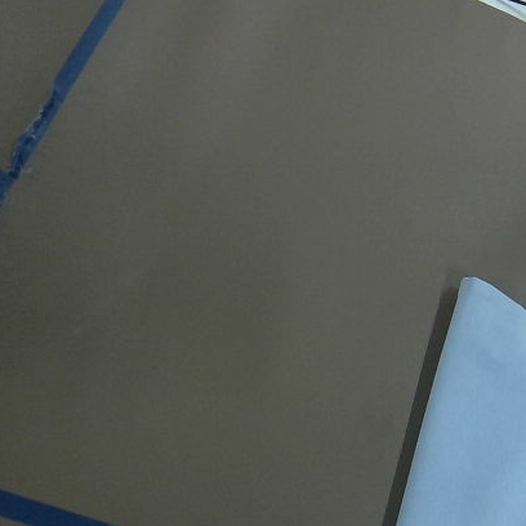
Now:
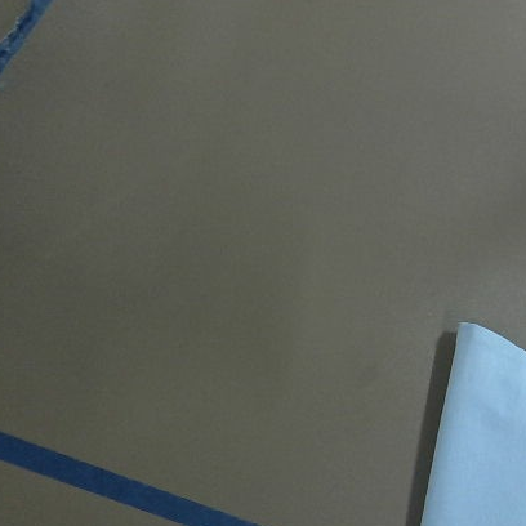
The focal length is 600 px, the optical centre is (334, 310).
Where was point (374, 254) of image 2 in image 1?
[385, 309]
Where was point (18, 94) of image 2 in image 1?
[45, 179]
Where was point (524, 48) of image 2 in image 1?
[520, 97]
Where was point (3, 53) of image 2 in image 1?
[29, 140]
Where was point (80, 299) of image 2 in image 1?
[109, 371]
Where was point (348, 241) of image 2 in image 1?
[359, 298]
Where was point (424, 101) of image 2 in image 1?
[426, 156]
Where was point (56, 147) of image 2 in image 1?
[81, 226]
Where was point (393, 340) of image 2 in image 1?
[407, 392]
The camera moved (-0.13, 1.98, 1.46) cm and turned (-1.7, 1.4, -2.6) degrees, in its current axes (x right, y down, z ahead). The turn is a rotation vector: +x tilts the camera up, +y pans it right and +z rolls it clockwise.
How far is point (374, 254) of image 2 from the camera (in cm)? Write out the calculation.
In image 1: (385, 309)
Lens distortion: small
With the camera's turn undone = (385, 309) rotated by (1.7, -1.4, 2.6) degrees = (371, 293)
Disparity in y = 293 - 254 = 39 px
Pixels from centre = 293 - 310 = -17 px
Depth = (focal length × move down - pixels from centre × move ahead) / disparity = (600 × 1.98 - (-17) × 1.46) / 39 = (1188 - (-24.82)) / 39 = 1212.82 / 39 = 31.1 cm
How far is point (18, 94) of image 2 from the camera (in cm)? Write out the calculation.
In image 1: (45, 179)
Lens distortion: small
With the camera's turn undone = (45, 179) rotated by (1.7, -1.4, 2.6) degrees = (31, 145)
Disparity in y = 145 - 94 = 51 px
Pixels from centre = 145 - 310 = -165 px
Depth = (focal length × move down - pixels from centre × move ahead) / disparity = (600 × 1.98 - (-165) × 1.46) / 51 = (1188 - (-240.9)) / 51 = 1428.9 / 51 = 28.0 cm
